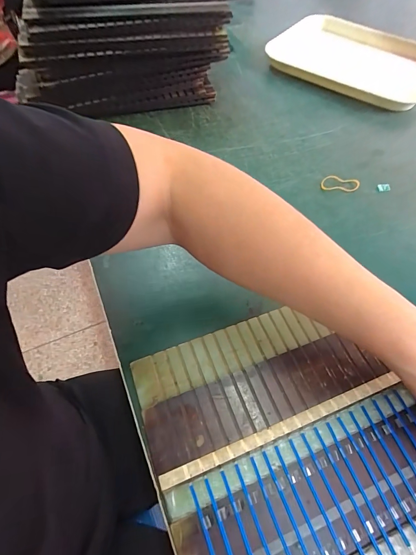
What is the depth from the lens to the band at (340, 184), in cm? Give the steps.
Edges: (320, 182), (360, 185)
Physical span across the view: about 5.4 cm
Apparent span = sqrt((360 - 320)^2 + (185 - 182)^2) = 40 px
Focal length: about 300 px
Depth = focal length * physical span / apparent span = 300 * 5.4 / 40 = 40.5 cm
